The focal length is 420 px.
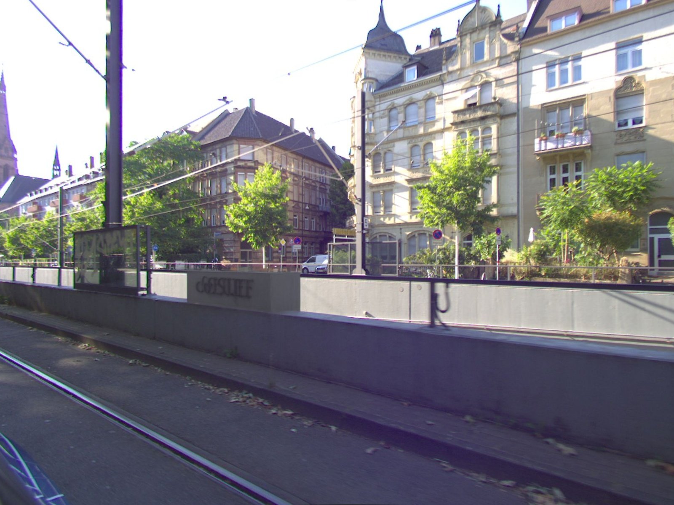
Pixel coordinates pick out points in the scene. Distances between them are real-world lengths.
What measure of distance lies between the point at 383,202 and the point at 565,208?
677 inches

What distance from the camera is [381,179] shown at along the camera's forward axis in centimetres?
3666

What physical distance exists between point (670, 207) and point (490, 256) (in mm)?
10363

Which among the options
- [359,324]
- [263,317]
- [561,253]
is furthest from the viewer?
[561,253]

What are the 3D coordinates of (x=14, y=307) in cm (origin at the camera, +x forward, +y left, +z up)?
(1203, 891, -149)

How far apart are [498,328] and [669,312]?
12.1 ft

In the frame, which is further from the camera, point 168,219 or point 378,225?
point 168,219

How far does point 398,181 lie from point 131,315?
30355mm

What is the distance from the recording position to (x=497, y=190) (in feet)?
96.3

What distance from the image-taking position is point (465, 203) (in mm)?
20659

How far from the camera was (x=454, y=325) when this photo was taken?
38.9 feet

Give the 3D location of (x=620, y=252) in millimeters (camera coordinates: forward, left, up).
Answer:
(20306, -14075, -20)

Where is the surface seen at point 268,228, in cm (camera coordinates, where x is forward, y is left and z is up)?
(3147, 502, 174)

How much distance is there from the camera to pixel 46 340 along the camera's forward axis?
819 cm

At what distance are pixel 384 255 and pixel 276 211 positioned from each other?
19390 millimetres

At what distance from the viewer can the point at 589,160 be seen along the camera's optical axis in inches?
1022

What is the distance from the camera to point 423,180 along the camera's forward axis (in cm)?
3380

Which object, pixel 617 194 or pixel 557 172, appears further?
pixel 557 172

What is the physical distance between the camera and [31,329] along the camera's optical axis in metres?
9.12

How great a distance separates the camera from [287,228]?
31.6 meters

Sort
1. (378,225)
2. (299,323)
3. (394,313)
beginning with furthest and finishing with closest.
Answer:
1. (378,225)
2. (299,323)
3. (394,313)

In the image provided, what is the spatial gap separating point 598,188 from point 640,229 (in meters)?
4.99

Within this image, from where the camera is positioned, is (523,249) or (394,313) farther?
(523,249)
